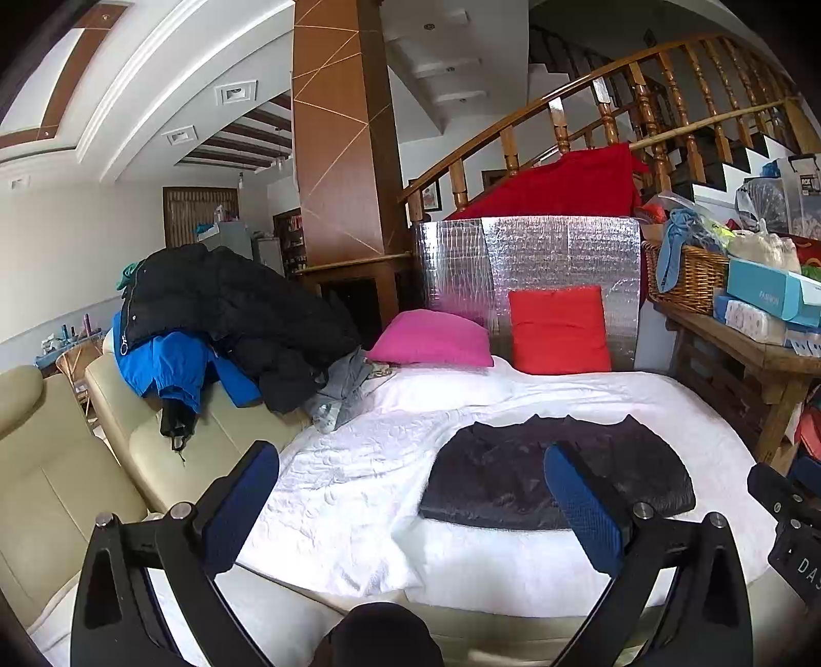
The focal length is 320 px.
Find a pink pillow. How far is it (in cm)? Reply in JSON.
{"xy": [417, 336], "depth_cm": 101.5}
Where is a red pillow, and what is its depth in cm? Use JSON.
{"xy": [560, 334], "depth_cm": 112.4}
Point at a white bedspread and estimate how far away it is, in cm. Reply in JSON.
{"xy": [337, 526], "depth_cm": 52.8}
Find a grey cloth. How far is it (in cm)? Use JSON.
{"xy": [329, 408], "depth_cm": 90.7}
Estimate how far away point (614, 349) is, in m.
1.20
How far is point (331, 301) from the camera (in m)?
1.20
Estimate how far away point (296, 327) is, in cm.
84.1
